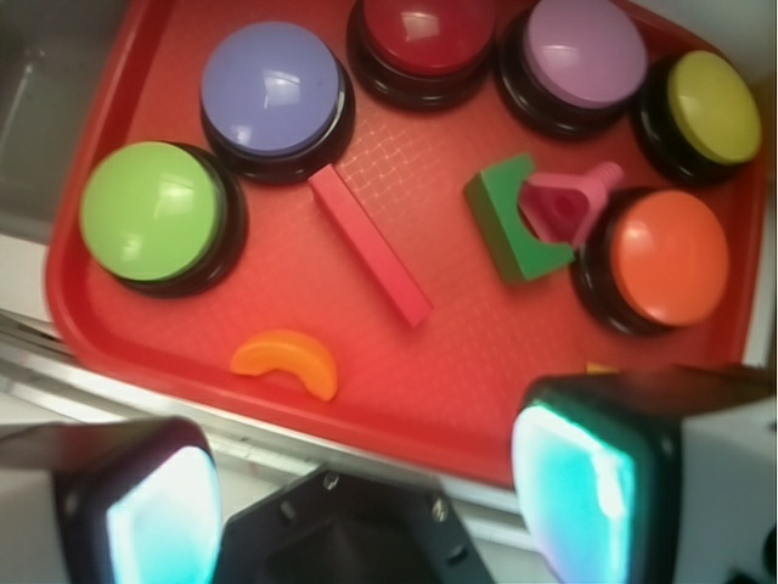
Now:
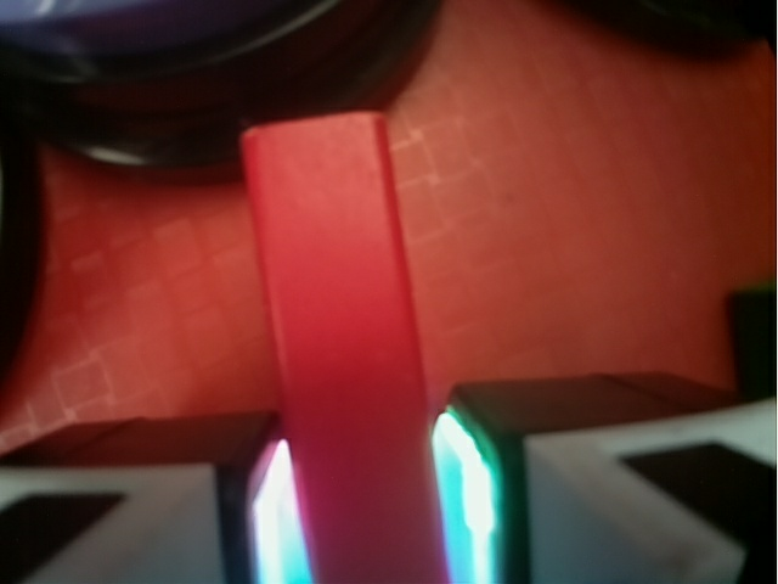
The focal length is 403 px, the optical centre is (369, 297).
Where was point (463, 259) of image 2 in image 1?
[374, 192]
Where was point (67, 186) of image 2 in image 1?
[251, 190]
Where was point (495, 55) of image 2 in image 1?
[375, 129]
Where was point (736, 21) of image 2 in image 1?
[456, 95]
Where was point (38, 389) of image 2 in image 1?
[252, 253]
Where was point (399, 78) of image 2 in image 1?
[347, 142]
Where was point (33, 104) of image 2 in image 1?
[246, 167]
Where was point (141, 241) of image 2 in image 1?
[279, 203]
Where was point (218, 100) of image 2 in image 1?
[301, 160]
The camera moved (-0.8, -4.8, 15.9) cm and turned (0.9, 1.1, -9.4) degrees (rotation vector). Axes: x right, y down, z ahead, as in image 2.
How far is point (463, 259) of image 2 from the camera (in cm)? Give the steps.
In image 1: (374, 192)
Lens distortion: small
With the camera's turn undone = (374, 192) rotated by (-0.9, -1.1, 9.4) degrees = (383, 200)
Disparity in x = 383 − 463 = -80 px
Pixels from centre = 383 − 369 = 14 px
Depth = (focal length × move right − pixels from centre × move ahead) / disparity = (403 × (-0.8) − 14 × 15.9) / (-80) = (-322.4 − 222.6) / (-80) = -545 / (-80) = 6.8 cm
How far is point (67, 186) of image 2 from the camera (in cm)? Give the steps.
In image 1: (251, 190)
Lens distortion: too large to triangulate
Depth by eye ≈ 6.6 cm
